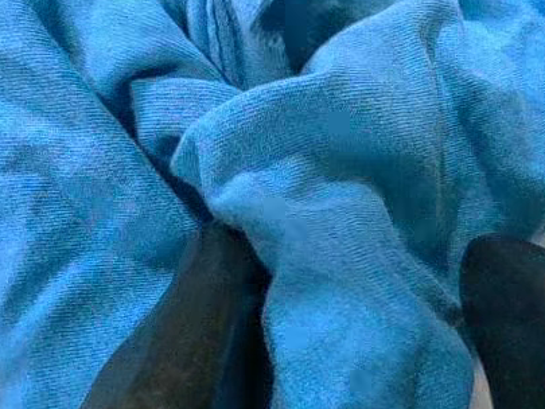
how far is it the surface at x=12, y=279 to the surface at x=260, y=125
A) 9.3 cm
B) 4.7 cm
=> B
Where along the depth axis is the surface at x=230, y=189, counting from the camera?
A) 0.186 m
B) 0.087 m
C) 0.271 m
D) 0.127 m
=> B
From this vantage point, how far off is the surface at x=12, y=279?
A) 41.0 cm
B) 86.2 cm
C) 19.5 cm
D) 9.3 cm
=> D
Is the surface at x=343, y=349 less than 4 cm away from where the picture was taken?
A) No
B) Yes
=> A
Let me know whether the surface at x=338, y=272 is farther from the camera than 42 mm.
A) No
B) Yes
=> B
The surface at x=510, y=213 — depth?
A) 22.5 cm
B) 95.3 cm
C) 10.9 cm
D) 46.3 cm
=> C
